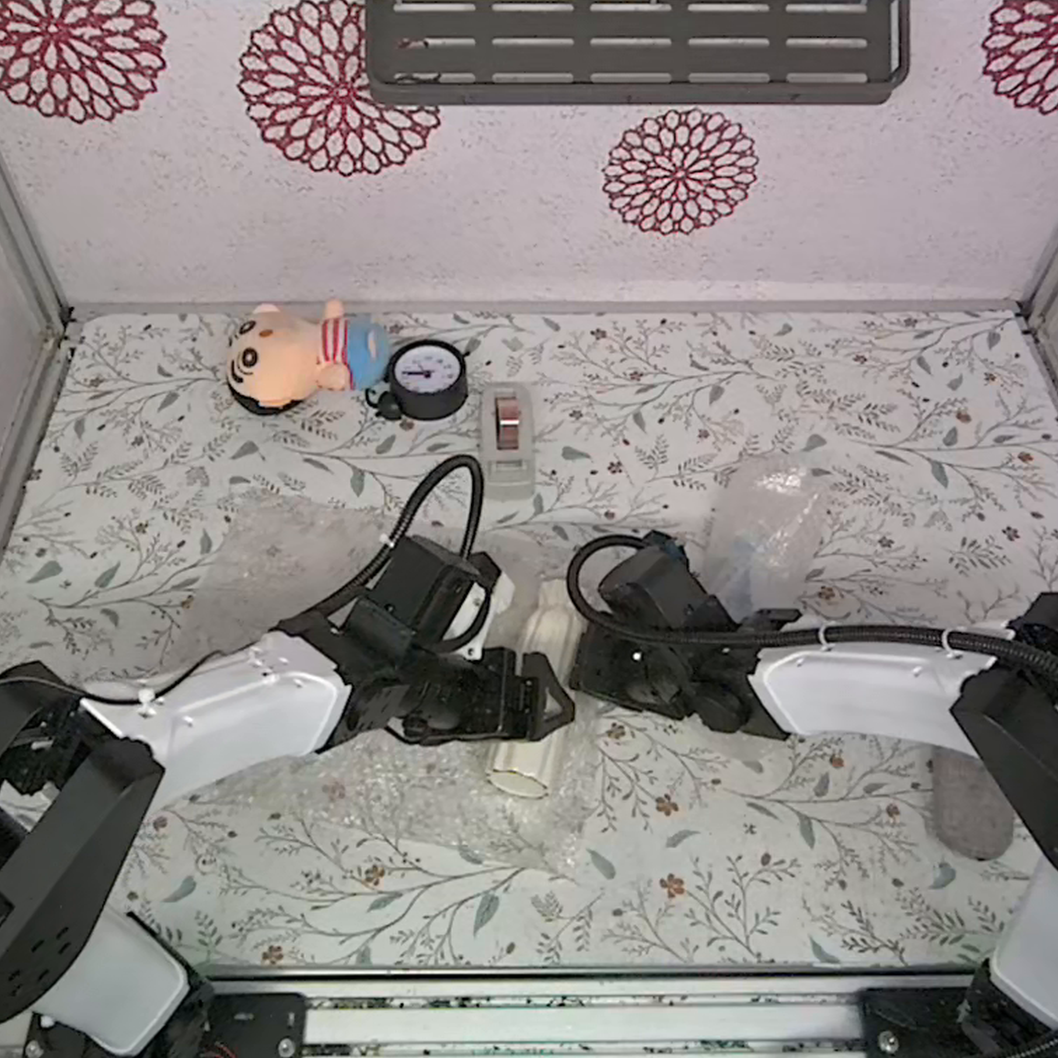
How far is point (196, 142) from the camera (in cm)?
110.2
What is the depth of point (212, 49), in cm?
101.9
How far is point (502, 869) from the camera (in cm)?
84.0
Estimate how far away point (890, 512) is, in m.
1.062
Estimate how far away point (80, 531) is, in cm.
104.7
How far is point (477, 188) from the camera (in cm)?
116.0
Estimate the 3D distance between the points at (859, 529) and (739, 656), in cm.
41.1
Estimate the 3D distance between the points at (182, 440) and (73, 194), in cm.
30.1
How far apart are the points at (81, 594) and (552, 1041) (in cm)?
57.7
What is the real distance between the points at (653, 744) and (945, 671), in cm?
40.6
